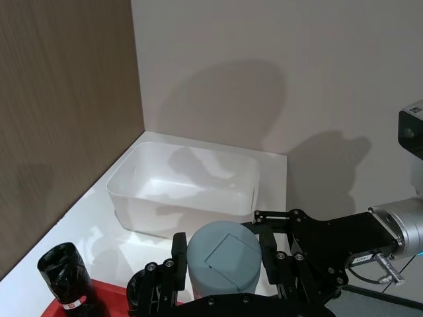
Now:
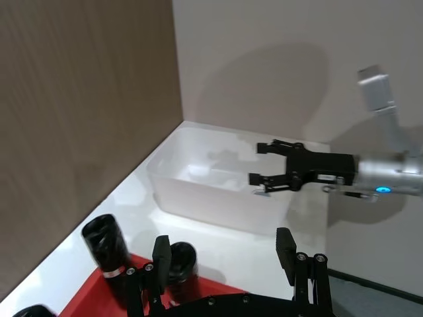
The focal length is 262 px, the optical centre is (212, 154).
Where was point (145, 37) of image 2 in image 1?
[104, 48]
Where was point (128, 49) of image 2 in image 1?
[86, 61]
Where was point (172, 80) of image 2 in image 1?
[132, 91]
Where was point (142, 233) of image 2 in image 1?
[103, 254]
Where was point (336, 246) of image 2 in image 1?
hidden
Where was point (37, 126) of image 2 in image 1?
out of view
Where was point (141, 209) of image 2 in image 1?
[102, 228]
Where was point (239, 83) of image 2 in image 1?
[201, 96]
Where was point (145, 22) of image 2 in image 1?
[104, 33]
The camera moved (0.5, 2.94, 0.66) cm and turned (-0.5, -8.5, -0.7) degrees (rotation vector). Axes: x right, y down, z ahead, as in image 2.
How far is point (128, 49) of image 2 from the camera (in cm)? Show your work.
In image 1: (86, 61)
Lens distortion: small
Without the rotation = (86, 61) rotated by (0.5, 8.5, 0.7) degrees = (132, 63)
Disparity in y = 63 - 49 = 14 px
Pixels from centre = 63 - 154 = -91 px
Depth = (focal length * move down - pixels from centre * move ahead) / disparity = (262 * 2.94 - (-91) * 0.66) / 14 = (770.28 - (-60.06)) / 14 = 830.34 / 14 = 59.3 cm
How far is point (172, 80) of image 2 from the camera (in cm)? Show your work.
In image 1: (132, 91)
Lens distortion: small
Without the rotation = (132, 91) rotated by (0.5, 8.5, 0.7) degrees = (174, 90)
Disparity in y = 90 - 80 = 10 px
Pixels from centre = 90 - 154 = -64 px
Depth = (focal length * move down - pixels from centre * move ahead) / disparity = (262 * 2.94 - (-64) * 0.66) / 10 = (770.28 - (-42.24)) / 10 = 812.52 / 10 = 81.3 cm
